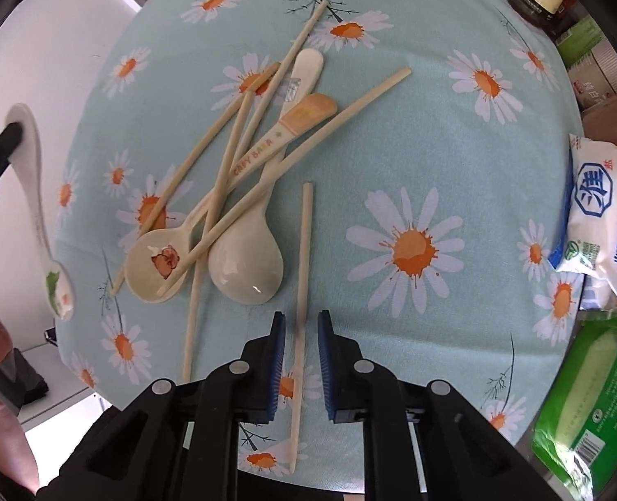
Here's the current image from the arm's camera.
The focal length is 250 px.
In camera coordinates, the point at (x=507, y=331) has a depth of 11 centimetres.
The estimated depth of the point at (x=239, y=54) from the camera is 13 centimetres.
The depth of the point at (x=399, y=259) is 12 centimetres.
Going straight from the point at (x=348, y=223) to the point at (x=160, y=313) covers 13 centimetres.
Along the camera's viewing axis, the point at (x=160, y=313) is 14 centimetres out.
